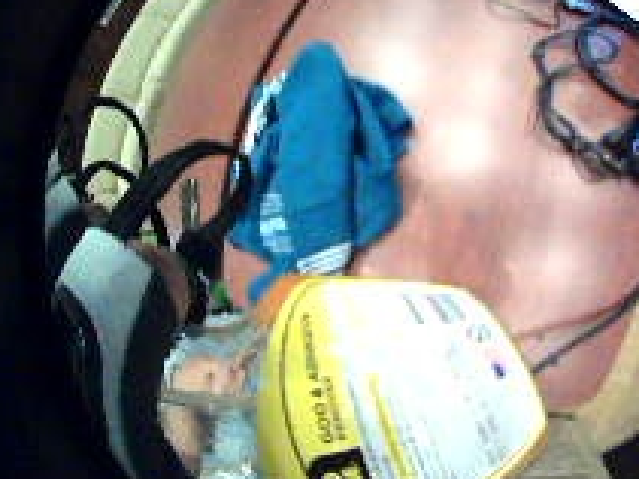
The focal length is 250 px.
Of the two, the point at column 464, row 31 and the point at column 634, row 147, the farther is the point at column 464, row 31.
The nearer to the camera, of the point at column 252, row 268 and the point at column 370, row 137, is the point at column 370, row 137.
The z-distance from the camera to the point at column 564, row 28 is 12.0 cm.
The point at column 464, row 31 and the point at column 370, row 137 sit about 19.8 cm from each other.
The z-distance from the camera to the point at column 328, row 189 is 24.2 cm.
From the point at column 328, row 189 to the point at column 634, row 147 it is 33.0 cm.
